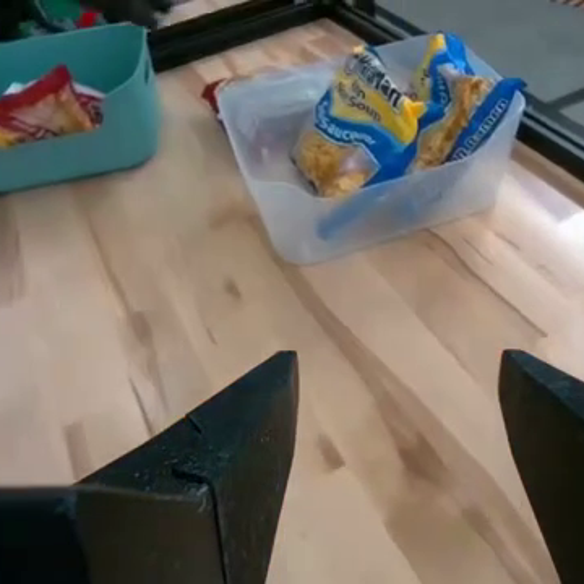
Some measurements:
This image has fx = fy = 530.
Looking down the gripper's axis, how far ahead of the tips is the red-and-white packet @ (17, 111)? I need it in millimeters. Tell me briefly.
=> Approx. 323 mm.
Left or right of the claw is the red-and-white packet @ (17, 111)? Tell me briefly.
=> Left, judging by the image.
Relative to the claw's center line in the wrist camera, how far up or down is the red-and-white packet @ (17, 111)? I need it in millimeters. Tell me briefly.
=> About 42 mm up.
